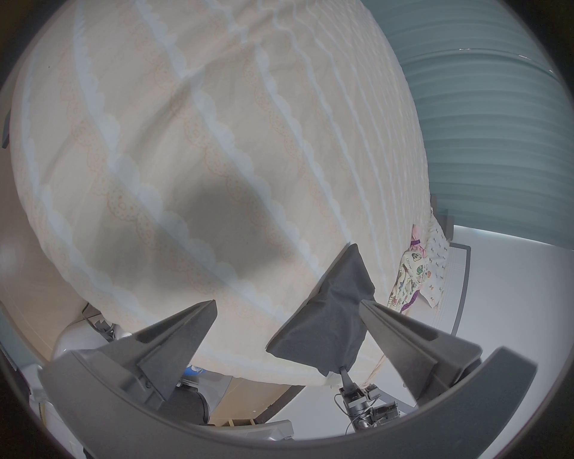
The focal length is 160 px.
| closer to viewer point x=252, y=186 vs point x=362, y=194 | Point x=252, y=186. |
| point x=392, y=177 distance to camera | 13.5 in. |
| distance point x=255, y=270 to point x=284, y=194 | 3.2 in. |
| point x=278, y=87 or point x=193, y=327 farther away | Point x=278, y=87. |
| point x=284, y=194 depth from viewpoint | 6.2 in. |
| point x=255, y=270 z distance from camera | 5.8 in. |
| range point x=392, y=177 to point x=362, y=194 | 7.2 in. |
